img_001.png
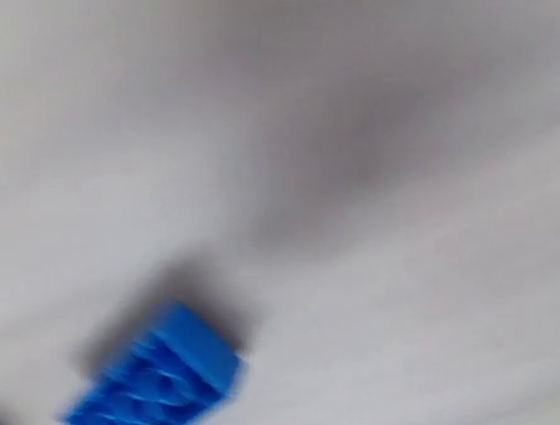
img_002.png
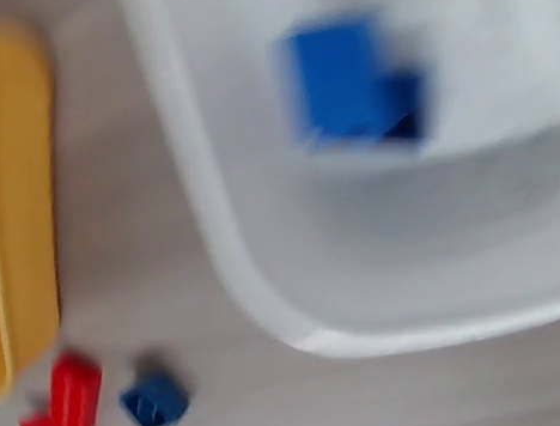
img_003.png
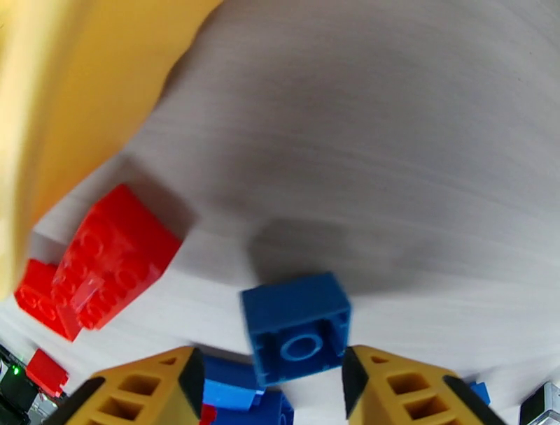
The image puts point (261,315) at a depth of 9 centimeters.
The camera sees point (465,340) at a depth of 12 centimeters.
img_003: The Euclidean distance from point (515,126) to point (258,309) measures 11 centimeters.
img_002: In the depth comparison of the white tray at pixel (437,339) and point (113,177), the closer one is the white tray at pixel (437,339).
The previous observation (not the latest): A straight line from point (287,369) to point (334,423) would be 4 centimeters long.
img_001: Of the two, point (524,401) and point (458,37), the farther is point (524,401).
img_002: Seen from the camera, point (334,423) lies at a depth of 27 centimeters.
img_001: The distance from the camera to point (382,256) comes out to 15 centimeters.
